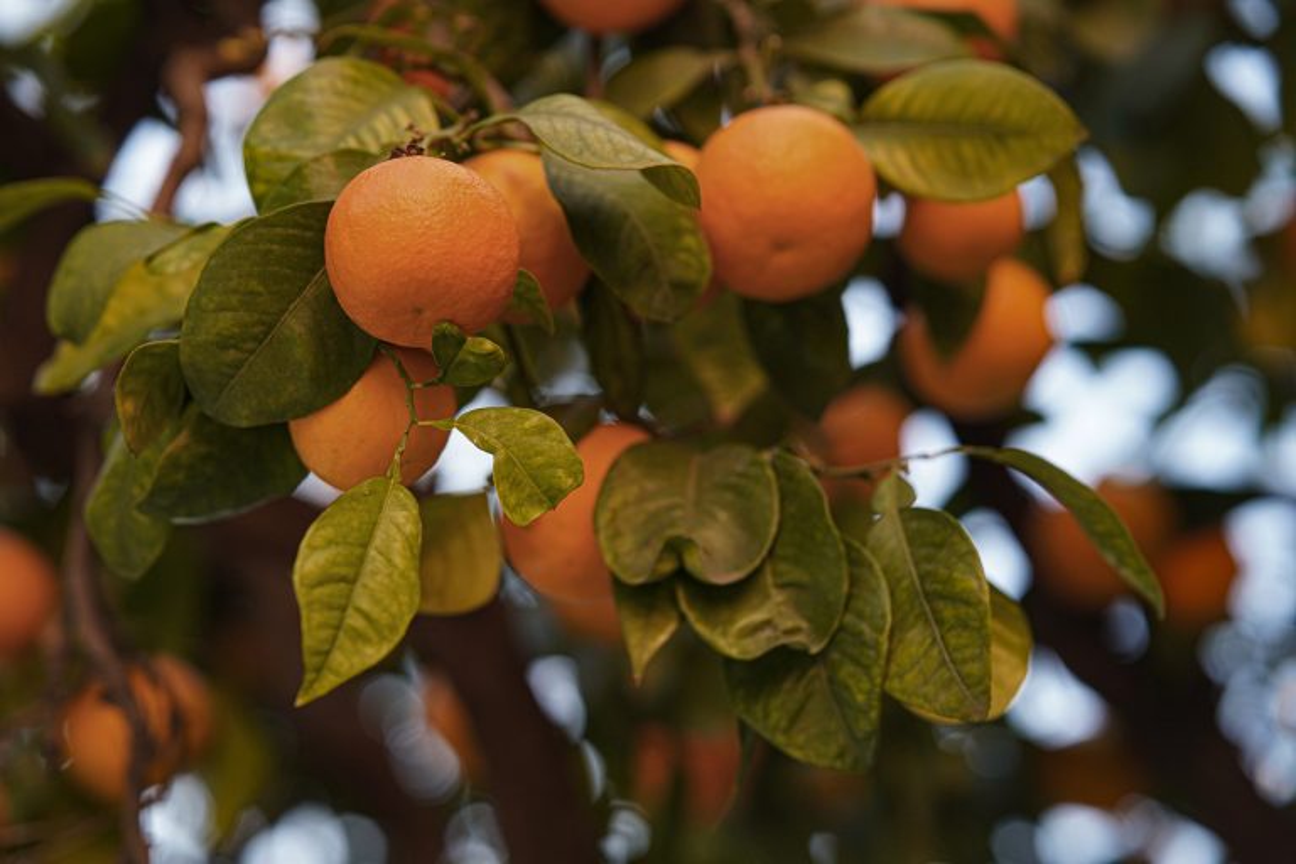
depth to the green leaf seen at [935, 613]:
30.9in
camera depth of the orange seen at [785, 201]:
33.2in
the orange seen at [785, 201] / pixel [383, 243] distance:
7.5in
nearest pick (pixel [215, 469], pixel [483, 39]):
Pixel [215, 469]
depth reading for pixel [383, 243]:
28.0in
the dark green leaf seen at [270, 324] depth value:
29.3in
